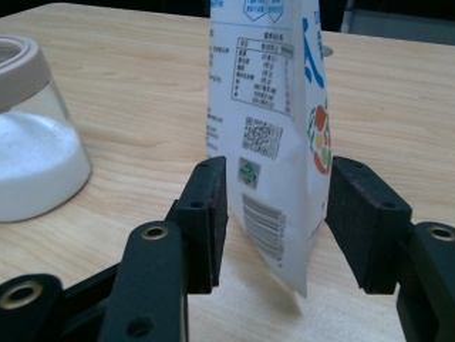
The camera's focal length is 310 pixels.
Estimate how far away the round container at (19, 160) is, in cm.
19.0
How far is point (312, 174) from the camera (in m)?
0.125
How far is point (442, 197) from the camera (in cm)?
21.2
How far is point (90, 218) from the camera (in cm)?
20.0
